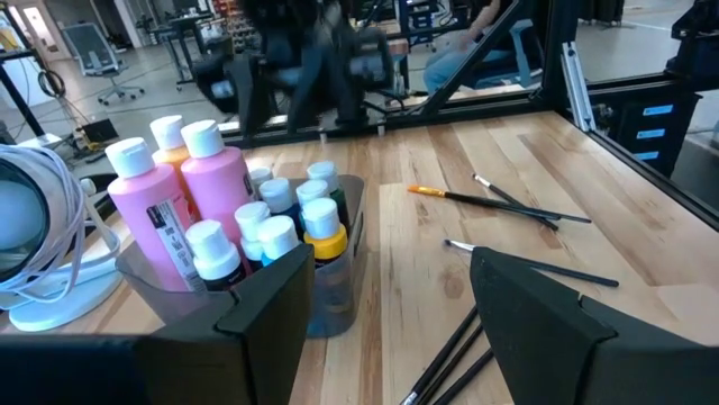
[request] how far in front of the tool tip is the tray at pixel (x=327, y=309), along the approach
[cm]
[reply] 13.6
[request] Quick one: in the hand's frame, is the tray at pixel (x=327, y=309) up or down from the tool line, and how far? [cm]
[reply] down 11.3
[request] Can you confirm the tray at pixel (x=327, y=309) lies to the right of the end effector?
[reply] no
